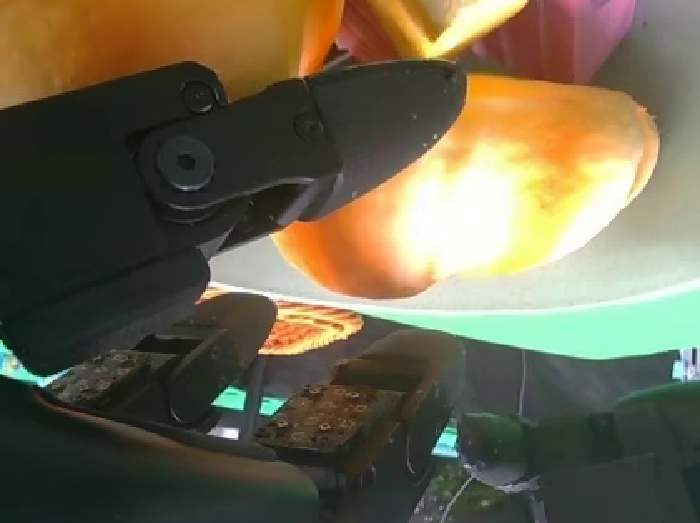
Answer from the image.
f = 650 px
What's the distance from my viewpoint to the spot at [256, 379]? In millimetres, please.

884 millimetres

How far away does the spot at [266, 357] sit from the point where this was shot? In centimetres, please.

89.5 centimetres

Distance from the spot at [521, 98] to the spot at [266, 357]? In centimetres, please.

79.3 centimetres

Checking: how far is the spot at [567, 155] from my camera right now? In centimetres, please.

13.1 centimetres

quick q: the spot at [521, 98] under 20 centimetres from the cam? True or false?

true

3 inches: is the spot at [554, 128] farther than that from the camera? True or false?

true

